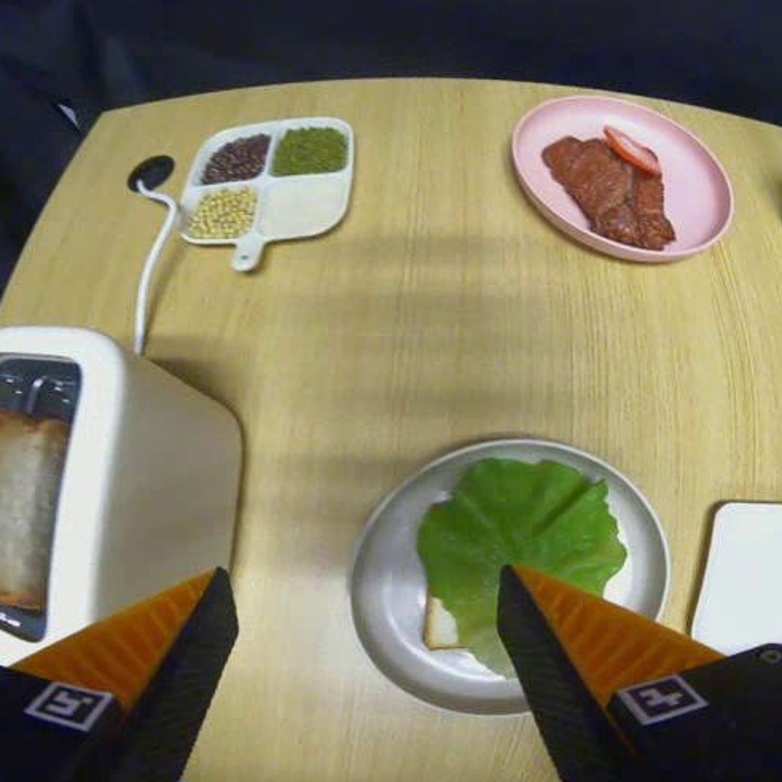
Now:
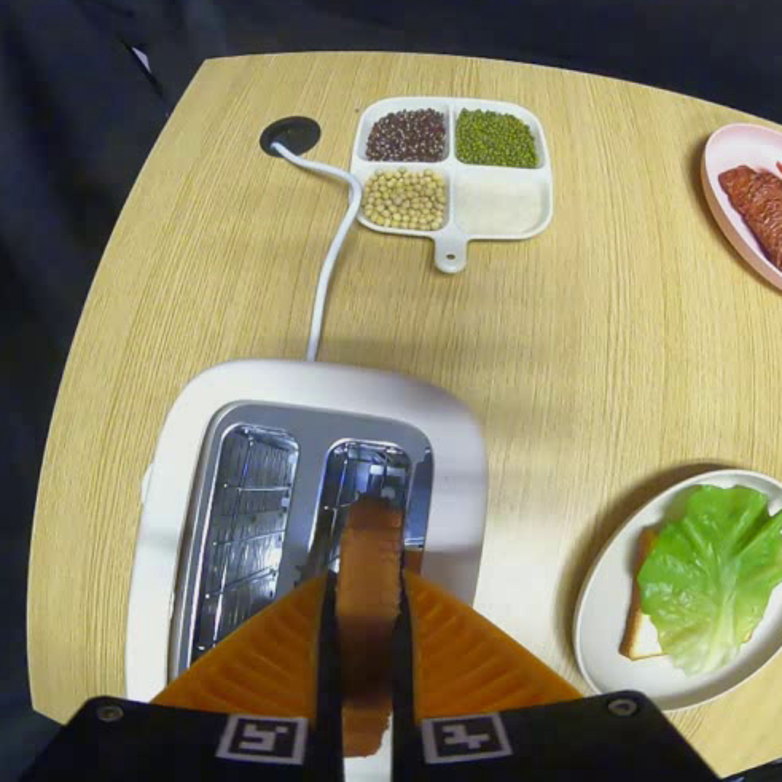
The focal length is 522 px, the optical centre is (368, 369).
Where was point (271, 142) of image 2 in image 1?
[136, 180]
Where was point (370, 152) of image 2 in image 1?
[203, 178]
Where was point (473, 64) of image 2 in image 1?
[314, 87]
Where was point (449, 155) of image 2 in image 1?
[265, 171]
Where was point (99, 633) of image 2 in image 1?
out of view
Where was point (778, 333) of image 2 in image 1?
[606, 298]
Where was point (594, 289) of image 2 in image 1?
[387, 274]
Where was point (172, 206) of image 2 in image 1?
[57, 240]
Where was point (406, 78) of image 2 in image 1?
[254, 109]
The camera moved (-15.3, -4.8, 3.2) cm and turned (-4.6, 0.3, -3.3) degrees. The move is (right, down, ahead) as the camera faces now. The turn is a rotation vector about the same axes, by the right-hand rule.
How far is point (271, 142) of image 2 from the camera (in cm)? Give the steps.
Match in image 1: (136, 180)
Lens distortion: too large to triangulate
Estimated depth ≈ 44.5 cm
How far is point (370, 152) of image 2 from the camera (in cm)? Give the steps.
Match in image 1: (203, 178)
Lens distortion: too large to triangulate
Estimated depth ≈ 41.0 cm
